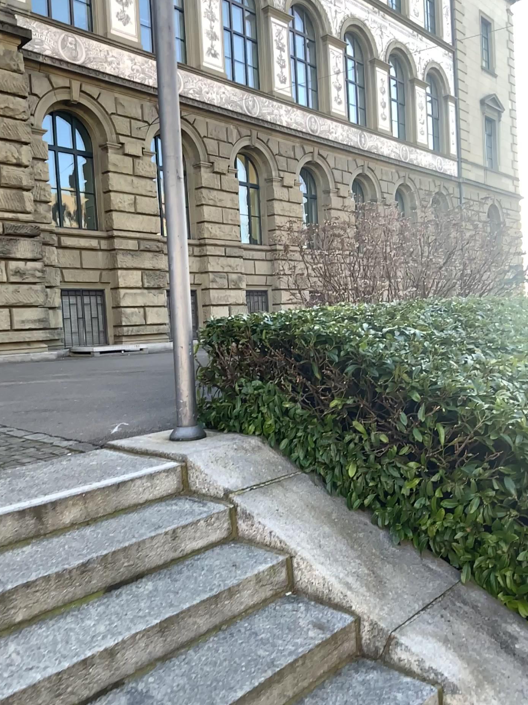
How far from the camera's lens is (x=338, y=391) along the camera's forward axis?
308 cm

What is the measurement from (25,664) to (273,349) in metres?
2.08

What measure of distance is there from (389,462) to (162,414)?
1.95 m

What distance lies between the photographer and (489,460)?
2.55 metres

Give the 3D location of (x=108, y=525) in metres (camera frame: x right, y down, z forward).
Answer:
(-0.64, 0.71, 2.50)

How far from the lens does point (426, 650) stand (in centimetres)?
218

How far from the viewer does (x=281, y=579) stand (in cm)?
246

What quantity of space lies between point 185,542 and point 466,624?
116cm

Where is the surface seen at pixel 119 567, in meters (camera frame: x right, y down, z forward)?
(-0.55, 0.82, 2.30)

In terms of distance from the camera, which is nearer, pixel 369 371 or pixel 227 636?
pixel 227 636

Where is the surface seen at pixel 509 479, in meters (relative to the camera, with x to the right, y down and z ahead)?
(1.01, 0.52, 2.49)

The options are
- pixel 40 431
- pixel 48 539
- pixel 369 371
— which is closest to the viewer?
pixel 48 539

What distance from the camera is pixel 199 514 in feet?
8.60

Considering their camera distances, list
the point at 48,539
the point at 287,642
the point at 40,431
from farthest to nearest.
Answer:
the point at 40,431
the point at 48,539
the point at 287,642

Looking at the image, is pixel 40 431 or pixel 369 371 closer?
pixel 369 371

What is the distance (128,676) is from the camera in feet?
6.32

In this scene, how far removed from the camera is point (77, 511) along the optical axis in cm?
254

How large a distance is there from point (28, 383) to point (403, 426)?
3327 mm

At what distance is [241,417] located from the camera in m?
3.50

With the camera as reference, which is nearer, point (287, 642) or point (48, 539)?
point (287, 642)

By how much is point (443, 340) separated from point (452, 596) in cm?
131

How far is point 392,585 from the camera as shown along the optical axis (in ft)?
8.07

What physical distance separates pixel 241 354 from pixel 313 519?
1166 mm
